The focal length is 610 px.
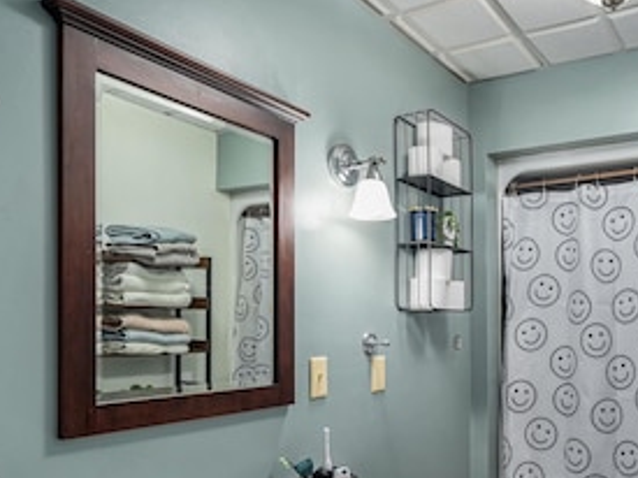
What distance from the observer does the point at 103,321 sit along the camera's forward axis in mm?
1397

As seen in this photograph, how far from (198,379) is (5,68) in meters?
0.71

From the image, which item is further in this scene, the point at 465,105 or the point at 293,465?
the point at 465,105

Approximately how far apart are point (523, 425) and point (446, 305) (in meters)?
0.69

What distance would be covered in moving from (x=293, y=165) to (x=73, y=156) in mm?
615

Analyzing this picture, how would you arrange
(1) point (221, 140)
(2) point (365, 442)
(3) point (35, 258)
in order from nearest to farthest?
(3) point (35, 258), (1) point (221, 140), (2) point (365, 442)

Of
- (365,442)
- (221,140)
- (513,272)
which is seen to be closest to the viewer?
(221,140)

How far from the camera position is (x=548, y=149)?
2525mm

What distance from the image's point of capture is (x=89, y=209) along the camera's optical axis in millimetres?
1392

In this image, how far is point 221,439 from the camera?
1.58 m

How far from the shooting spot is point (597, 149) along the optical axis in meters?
2.45

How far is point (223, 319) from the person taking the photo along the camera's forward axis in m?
1.62

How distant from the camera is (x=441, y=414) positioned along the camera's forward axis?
2.37 metres

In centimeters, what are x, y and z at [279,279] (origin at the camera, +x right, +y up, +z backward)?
(-9, -12, -176)

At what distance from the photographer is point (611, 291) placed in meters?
2.25

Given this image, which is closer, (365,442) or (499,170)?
(365,442)

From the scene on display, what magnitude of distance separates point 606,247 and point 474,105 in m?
0.89

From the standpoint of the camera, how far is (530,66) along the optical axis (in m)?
2.53

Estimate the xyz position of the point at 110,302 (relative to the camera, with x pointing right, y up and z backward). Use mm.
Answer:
(-407, -144, -1415)

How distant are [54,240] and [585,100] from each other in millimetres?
1967

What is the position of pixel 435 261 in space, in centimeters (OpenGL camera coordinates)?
(44, -8, -225)

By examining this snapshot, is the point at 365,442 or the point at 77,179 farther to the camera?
the point at 365,442

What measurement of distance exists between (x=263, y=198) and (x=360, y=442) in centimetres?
84
